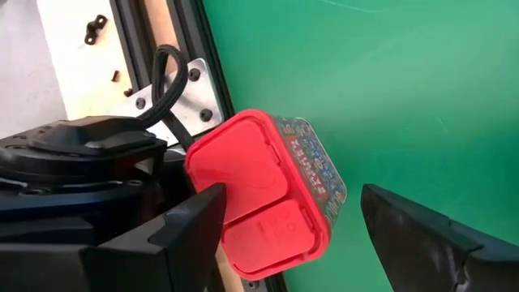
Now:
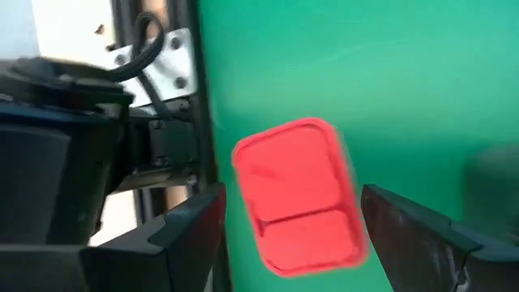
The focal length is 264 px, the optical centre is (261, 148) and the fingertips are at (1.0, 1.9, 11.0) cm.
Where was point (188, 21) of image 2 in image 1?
[202, 49]
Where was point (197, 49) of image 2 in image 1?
[218, 75]
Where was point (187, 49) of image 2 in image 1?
[208, 79]
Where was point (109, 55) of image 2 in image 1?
[128, 101]
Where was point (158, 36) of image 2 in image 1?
[179, 71]
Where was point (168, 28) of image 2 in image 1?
[185, 60]
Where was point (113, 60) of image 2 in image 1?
[134, 105]
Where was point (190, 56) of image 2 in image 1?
[212, 85]
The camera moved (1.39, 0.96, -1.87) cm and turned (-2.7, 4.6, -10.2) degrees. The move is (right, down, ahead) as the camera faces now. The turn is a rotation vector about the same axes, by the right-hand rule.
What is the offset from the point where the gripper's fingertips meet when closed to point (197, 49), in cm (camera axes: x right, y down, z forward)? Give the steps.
Match in image 1: (218, 75)
Lens distortion: small, but the parallax is too slight for a reliable depth
Depth by eye ≈ 20.8 cm
Right of the camera = (x - centre x) × depth / focal length = (197 - 261) × 20.8 / 264 = -5.0 cm
Down from the camera = (y - centre y) × depth / focal length = (49 - 148) × 20.8 / 264 = -7.8 cm
From the fingertips = (right, down, depth) - fingertips = (-5.0, -7.8, 20.8) - (1.0, 1.9, 11.0) = (-6.0, -9.7, 9.8) cm
Between the fingers? no
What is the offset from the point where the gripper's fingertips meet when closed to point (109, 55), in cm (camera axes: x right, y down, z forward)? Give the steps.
Match in image 1: (128, 101)
Lens distortion: small
Without the rotation = (128, 101) rotated by (2.7, -4.6, 10.2) degrees = (111, 60)
Disparity in y = 60 - 55 = 5 px, too small to triangulate
Depth by eye ≈ 22.5 cm
Right of the camera ≈ -13.2 cm
Down from the camera ≈ -8.1 cm
From the fingertips = (right, down, depth) - fingertips = (-13.2, -8.1, 22.5) - (1.0, 1.9, 11.0) = (-14.2, -10.0, 11.5) cm
Between the fingers? no
